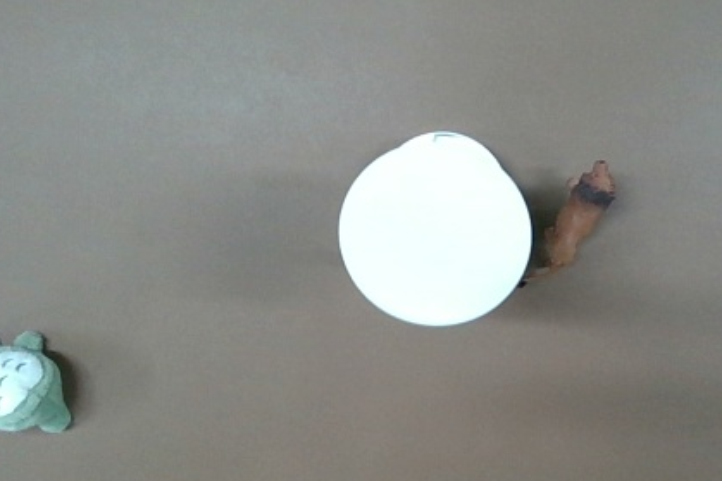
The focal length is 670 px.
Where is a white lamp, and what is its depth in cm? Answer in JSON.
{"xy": [435, 231], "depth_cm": 40.4}
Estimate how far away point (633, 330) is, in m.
0.64
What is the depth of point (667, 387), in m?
0.64
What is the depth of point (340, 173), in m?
0.61
